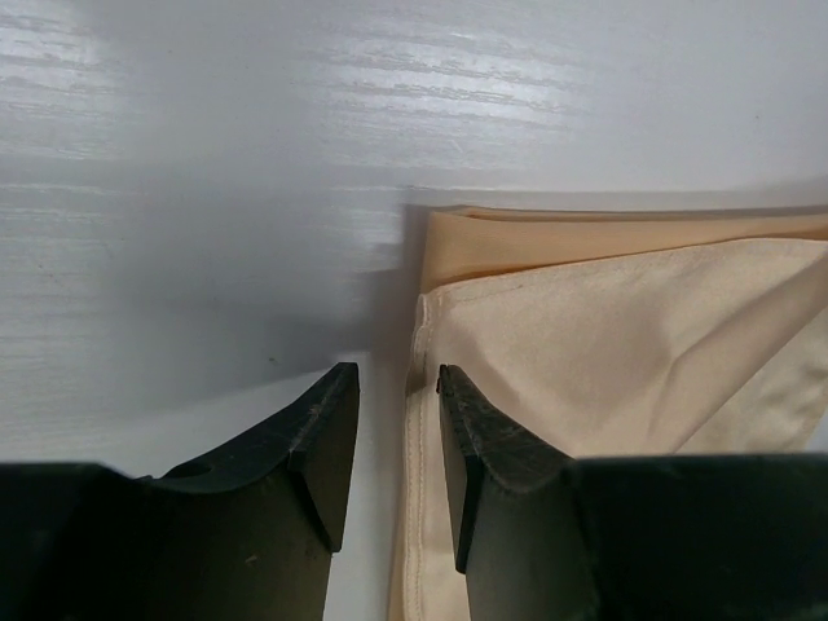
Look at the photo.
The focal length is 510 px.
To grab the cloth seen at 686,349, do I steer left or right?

right

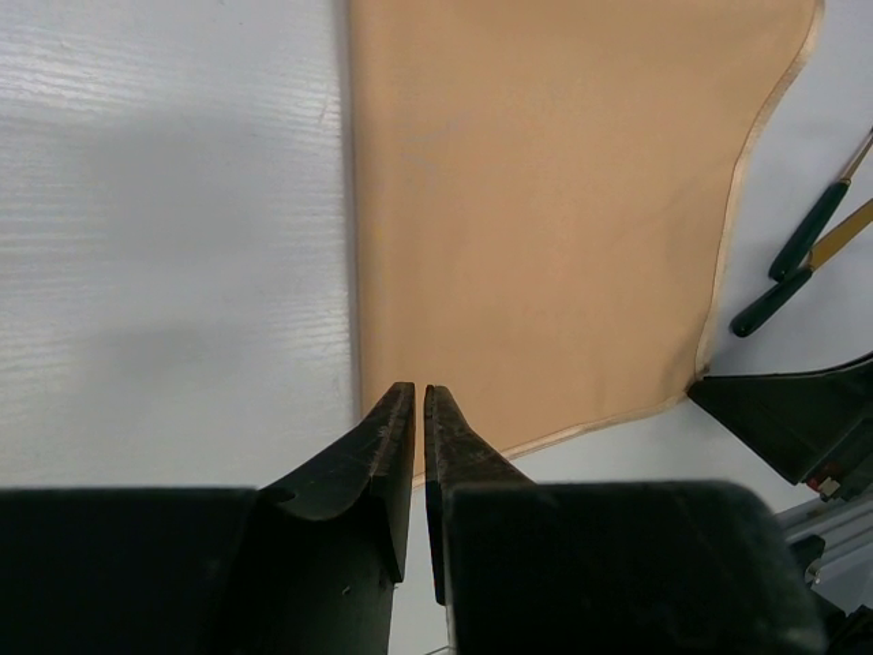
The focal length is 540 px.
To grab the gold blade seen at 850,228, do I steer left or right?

right

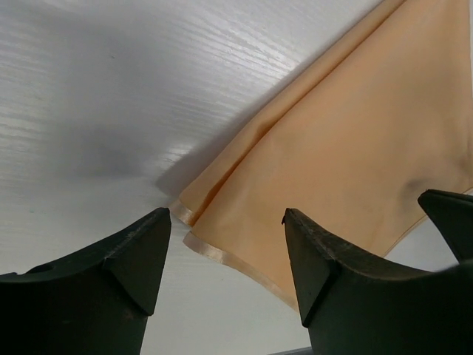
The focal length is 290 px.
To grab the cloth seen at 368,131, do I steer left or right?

right

